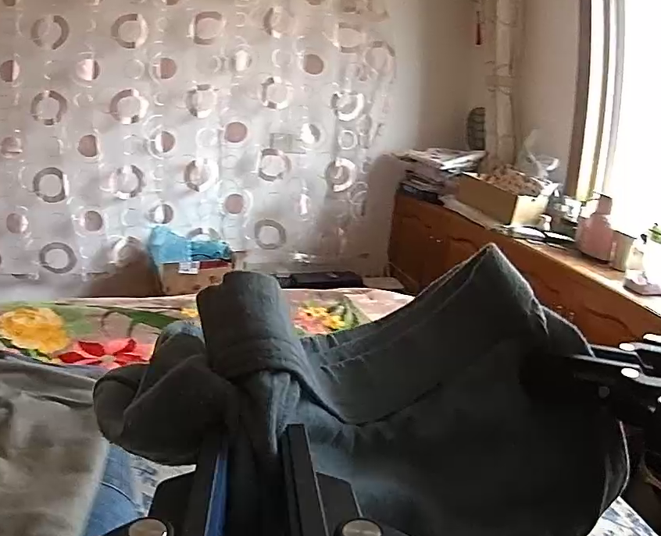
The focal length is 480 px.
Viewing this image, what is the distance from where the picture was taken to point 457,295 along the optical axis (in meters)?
0.18

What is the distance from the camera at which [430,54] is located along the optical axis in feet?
7.01

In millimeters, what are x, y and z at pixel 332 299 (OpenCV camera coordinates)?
(6, 93, 1461)

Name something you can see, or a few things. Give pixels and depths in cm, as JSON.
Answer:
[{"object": "dark blue-grey pants", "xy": [463, 446], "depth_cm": 16.5}]

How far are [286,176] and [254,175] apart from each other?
0.14 m

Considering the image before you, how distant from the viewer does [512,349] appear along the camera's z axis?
18.4 centimetres

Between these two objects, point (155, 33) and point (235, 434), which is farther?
point (155, 33)

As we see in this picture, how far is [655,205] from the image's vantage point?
5.294 feet

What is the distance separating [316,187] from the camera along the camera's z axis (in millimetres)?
2087

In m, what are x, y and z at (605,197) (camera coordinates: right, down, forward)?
(1.020, -0.283, 1.580)

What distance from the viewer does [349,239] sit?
2.23 meters

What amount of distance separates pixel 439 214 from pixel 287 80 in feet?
2.75

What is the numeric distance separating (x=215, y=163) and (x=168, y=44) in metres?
0.52

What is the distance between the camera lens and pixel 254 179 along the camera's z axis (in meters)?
1.98

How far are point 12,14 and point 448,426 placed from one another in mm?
1967

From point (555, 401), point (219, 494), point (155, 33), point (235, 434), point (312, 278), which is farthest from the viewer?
point (312, 278)

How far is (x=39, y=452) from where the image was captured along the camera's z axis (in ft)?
0.82
